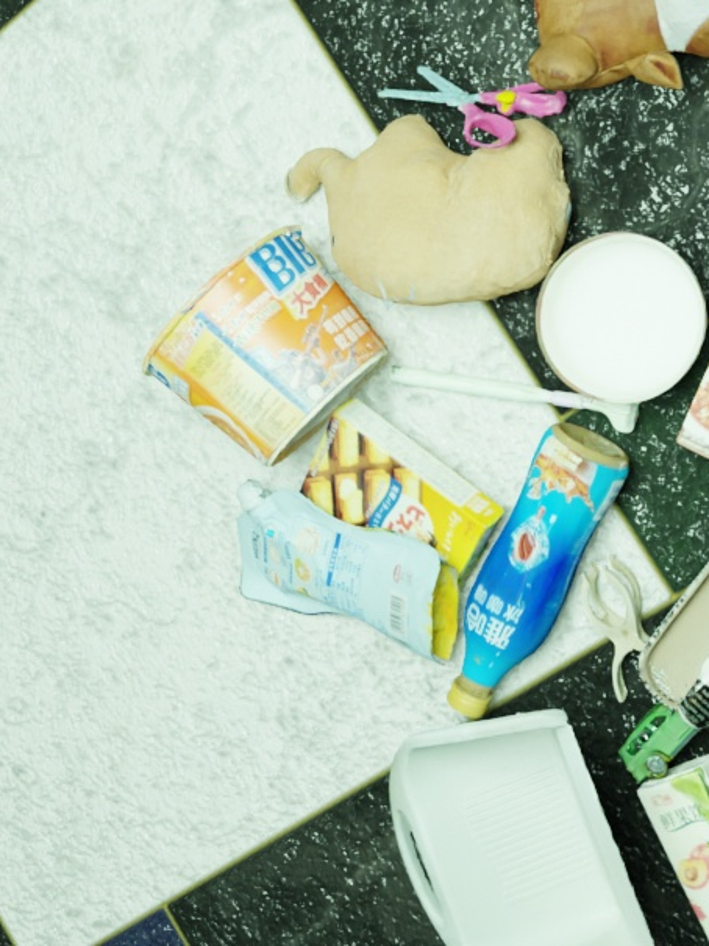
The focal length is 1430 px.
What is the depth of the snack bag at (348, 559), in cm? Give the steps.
Opposite edges: (238, 533), (458, 605)
Physical size ≈ 16.9 cm
Size in pixels = √((458 − 238)² + (605 − 533)²) = 231 px
Distance from the camera = focal length × physical size ÷ size in pixels = 1430 × 16.9 ÷ 231 = 104.6 cm
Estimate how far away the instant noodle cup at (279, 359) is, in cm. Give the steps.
Opposite edges: (298, 229), (152, 378)
Physical size ≈ 14.7 cm
Size in pixels = √((298 − 152)² + (378 − 229)²) = 209 px
Distance from the camera = focal length × physical size ÷ size in pixels = 1430 × 14.7 ÷ 209 = 100.6 cm
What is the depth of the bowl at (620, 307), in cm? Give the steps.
Opposite edges: (535, 317), (707, 317)
Physical size ≈ 11.6 cm
Size in pixels = 707 − 535 = 172 px
Distance from the camera = focal length × physical size ÷ size in pixels = 1430 × 11.6 ÷ 172 = 96.4 cm
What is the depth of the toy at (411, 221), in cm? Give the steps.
Opposite edges: (287, 190), (569, 190)
Physical size ≈ 19.6 cm
Size in pixels = 569 − 287 = 282 px
Distance from the camera = focal length × physical size ÷ size in pixels = 1430 × 19.6 ÷ 282 = 99.4 cm
